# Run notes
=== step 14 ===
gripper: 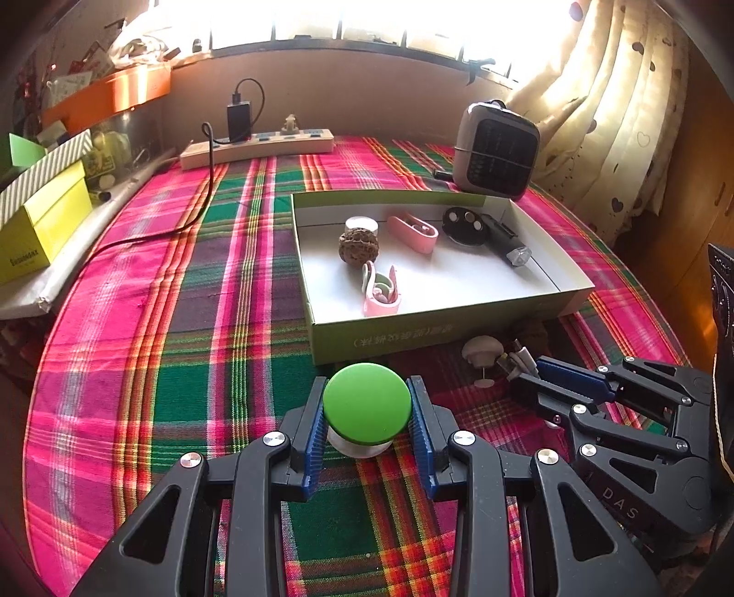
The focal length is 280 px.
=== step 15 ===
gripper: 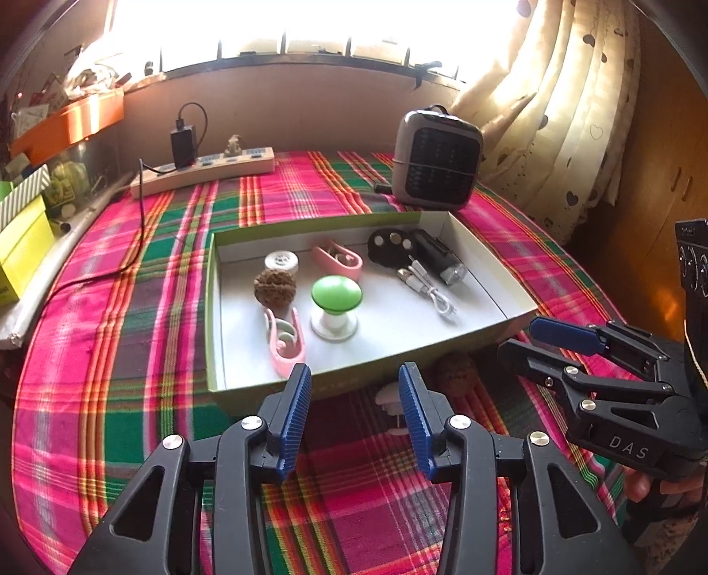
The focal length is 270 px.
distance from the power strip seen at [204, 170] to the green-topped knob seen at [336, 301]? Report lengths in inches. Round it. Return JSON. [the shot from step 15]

{"answer_in": 14}

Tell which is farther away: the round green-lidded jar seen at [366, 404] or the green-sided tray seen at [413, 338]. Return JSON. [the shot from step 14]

{"answer": "green-sided tray"}

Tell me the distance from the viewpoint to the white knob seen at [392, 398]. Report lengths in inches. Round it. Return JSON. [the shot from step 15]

{"answer_in": 6}

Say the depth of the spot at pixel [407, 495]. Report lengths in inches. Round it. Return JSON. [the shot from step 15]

{"answer_in": 5}

